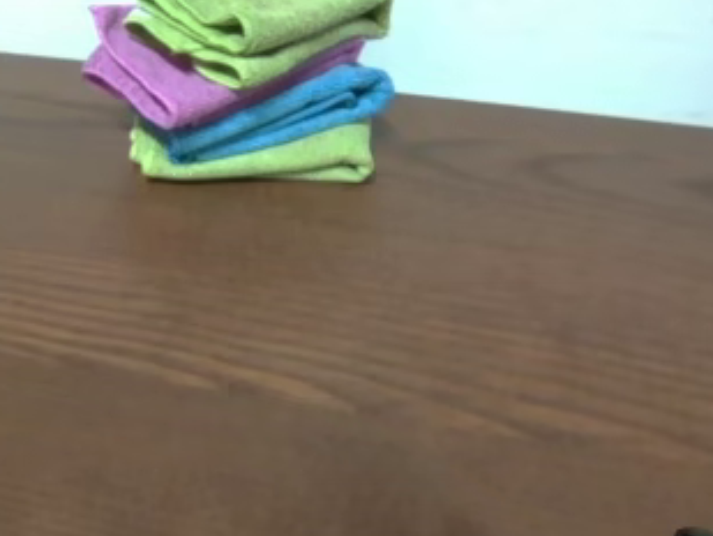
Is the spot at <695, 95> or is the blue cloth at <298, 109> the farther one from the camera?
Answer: the spot at <695, 95>
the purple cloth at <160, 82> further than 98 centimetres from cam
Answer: no
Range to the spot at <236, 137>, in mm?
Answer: 467 millimetres
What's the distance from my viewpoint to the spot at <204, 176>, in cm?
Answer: 46.4 centimetres
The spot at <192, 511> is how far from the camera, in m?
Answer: 0.278 metres
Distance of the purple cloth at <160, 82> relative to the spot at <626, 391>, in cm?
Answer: 30.4 centimetres
